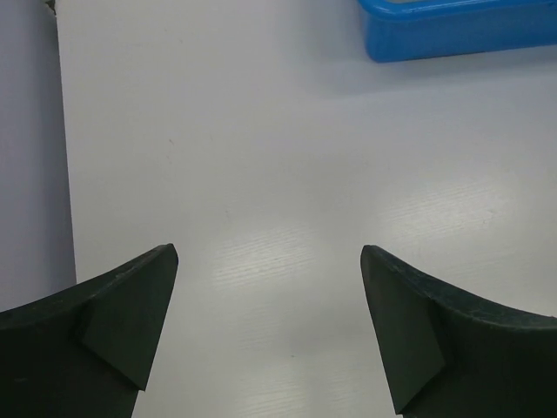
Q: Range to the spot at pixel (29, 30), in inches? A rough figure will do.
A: Approximately 19 inches
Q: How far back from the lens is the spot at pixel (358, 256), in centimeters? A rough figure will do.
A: Approximately 41 centimeters
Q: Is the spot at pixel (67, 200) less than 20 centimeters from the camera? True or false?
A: False
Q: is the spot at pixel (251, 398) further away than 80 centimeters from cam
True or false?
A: False
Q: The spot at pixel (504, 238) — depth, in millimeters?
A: Approximately 395 millimeters
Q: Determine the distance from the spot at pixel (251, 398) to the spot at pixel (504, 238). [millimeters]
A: Approximately 348 millimeters
